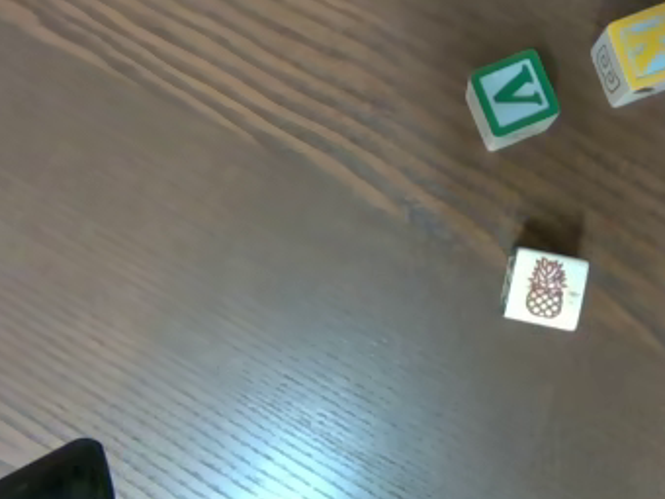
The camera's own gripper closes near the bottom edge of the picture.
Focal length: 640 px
In 3D, how far are the fingertips from the pineapple block at [544, 286] in centimetres? about 17.8 cm
